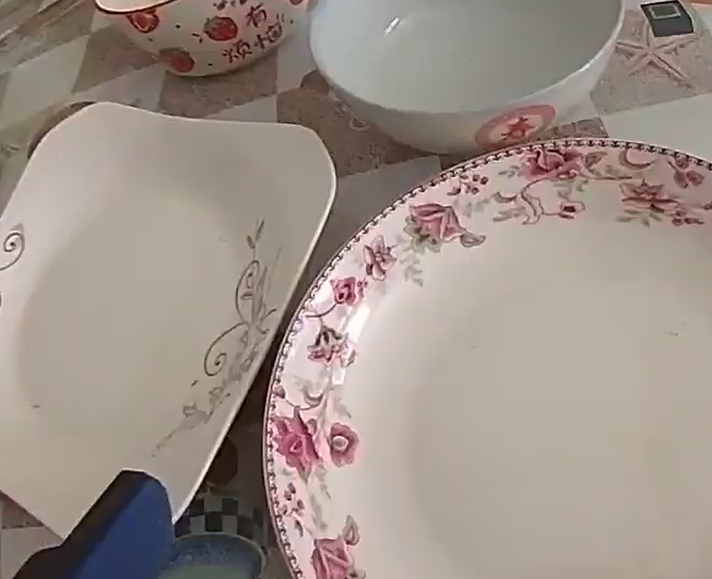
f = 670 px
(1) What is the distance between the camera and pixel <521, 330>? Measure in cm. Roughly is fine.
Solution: 21
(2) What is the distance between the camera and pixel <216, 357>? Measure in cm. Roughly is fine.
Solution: 23
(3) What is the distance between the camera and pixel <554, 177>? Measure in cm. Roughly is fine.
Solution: 21
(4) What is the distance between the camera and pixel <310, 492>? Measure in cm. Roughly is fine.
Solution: 19
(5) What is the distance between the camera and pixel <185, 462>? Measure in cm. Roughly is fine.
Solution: 20
